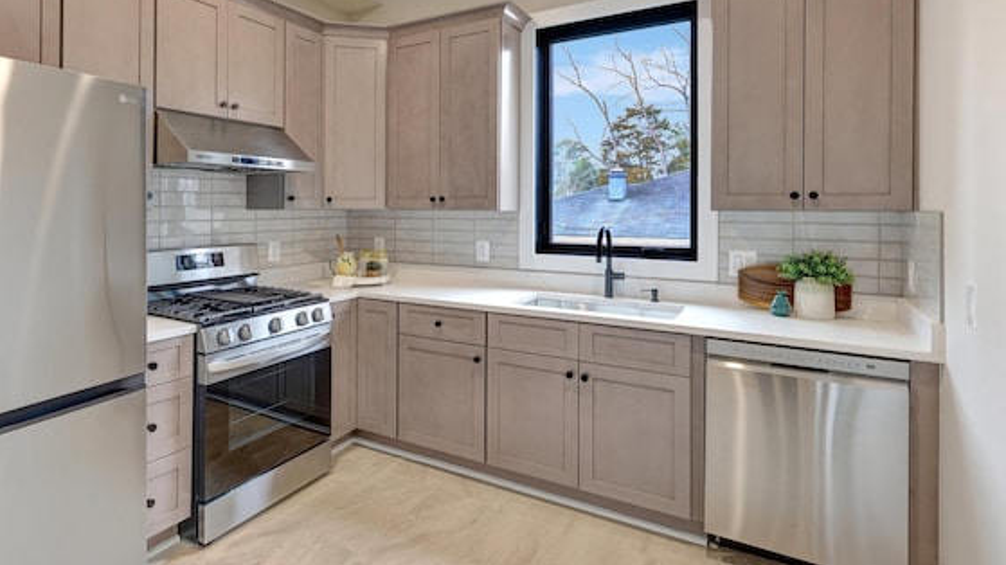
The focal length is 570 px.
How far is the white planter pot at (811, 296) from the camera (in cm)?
242.4
